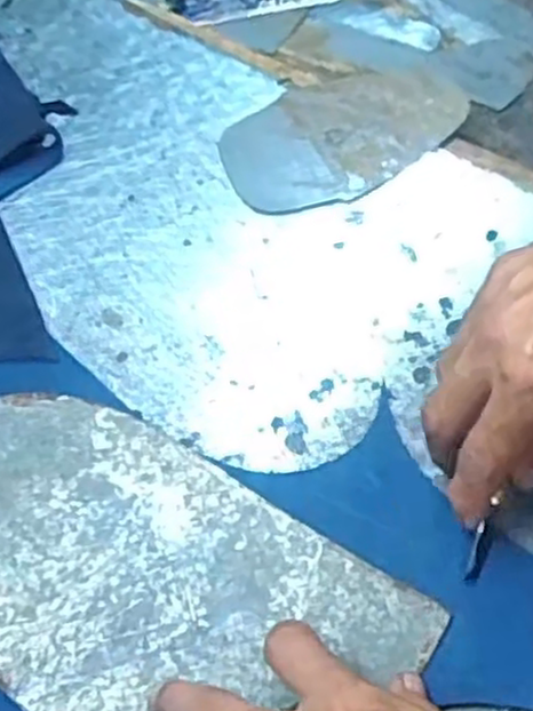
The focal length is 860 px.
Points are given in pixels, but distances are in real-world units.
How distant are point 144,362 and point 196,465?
6.9 centimetres

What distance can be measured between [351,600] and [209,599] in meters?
0.064

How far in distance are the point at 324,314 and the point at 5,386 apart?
173 millimetres

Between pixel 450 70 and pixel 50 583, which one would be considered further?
pixel 450 70

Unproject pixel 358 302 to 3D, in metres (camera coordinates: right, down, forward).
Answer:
(0.050, -0.029, 0.470)

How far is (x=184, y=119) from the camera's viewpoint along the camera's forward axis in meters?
0.548

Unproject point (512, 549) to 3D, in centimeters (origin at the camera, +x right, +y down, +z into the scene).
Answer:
(11.2, 8.8, 38.6)

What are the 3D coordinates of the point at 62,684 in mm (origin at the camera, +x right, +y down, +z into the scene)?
(-90, 144, 370)

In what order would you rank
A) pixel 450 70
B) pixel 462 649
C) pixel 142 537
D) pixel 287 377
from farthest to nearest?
pixel 450 70
pixel 287 377
pixel 142 537
pixel 462 649

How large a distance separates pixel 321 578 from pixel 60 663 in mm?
123

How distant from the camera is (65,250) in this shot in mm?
501

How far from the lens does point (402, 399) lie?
0.434 metres

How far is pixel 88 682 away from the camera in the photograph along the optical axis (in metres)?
0.369

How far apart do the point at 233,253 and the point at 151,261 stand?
4.7 centimetres

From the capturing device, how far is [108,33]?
0.592m

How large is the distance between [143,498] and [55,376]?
0.087 m

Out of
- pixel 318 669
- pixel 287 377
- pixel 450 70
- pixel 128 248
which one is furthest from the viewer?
pixel 450 70

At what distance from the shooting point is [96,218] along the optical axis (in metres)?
0.511

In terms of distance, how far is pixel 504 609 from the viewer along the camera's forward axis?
37.0cm

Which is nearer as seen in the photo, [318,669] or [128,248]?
[318,669]

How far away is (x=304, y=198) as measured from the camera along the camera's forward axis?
0.507 meters

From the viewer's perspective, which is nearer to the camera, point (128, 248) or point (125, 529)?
point (125, 529)

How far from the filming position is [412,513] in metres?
0.398
